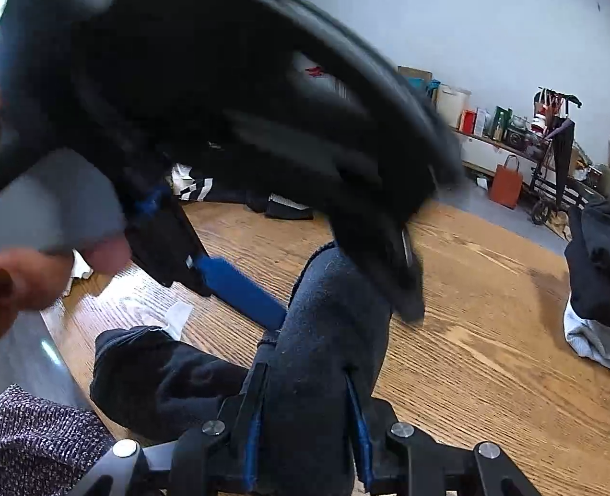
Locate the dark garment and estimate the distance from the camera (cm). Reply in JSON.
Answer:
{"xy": [316, 378], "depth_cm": 9.6}

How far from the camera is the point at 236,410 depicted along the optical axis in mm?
79

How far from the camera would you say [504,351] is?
276mm

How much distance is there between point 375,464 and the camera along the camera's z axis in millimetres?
58

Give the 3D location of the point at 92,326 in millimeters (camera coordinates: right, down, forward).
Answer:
(-271, 89, 294)

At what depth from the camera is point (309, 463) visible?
7.7cm

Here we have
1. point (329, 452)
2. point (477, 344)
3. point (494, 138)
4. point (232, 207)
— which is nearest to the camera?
point (329, 452)

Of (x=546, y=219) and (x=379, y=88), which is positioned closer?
(x=379, y=88)

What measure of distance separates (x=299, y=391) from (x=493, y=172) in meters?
2.423

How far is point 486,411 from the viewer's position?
0.707ft

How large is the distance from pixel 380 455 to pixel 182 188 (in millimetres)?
677

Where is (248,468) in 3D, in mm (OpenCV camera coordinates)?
(-14, 54, 57)

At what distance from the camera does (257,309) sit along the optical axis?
151 mm

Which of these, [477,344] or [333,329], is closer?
[333,329]

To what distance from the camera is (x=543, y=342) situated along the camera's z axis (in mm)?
281

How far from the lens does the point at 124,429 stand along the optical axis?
7.53 inches

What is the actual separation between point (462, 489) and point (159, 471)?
3.23 inches

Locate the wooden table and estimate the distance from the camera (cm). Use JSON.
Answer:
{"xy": [517, 392], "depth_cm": 22.7}
